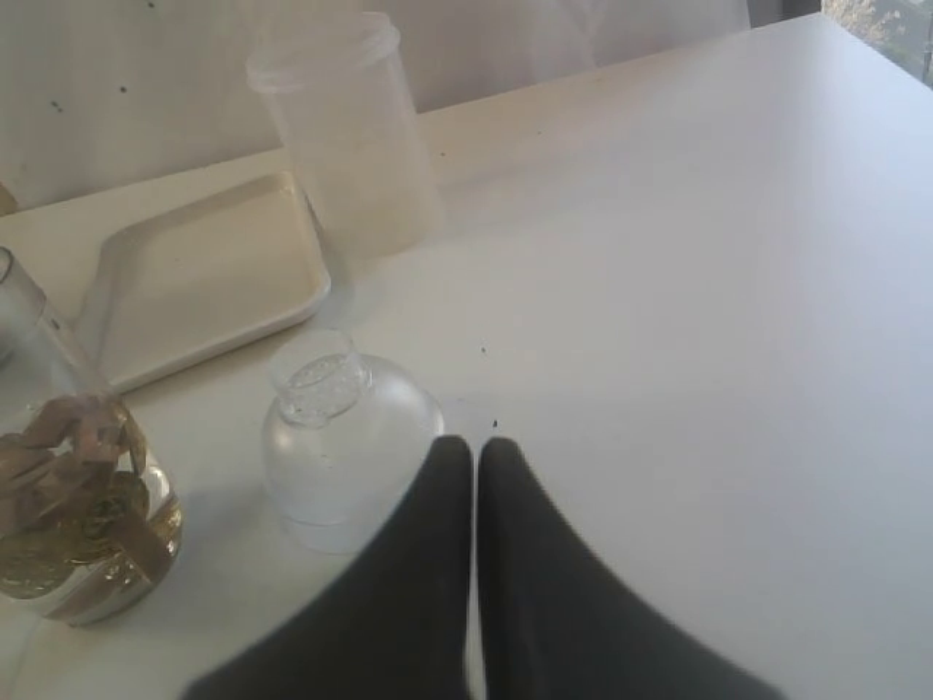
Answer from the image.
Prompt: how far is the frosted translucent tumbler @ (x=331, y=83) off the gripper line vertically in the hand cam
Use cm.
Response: 5.4 cm up.

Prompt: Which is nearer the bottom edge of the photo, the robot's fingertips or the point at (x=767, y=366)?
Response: The robot's fingertips.

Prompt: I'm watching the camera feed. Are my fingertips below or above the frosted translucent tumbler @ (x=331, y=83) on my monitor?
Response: Below.

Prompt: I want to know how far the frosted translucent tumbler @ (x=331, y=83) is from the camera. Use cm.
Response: 43.5 cm.

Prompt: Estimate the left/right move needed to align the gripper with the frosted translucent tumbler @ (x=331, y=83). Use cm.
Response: 7.8 cm to the left.

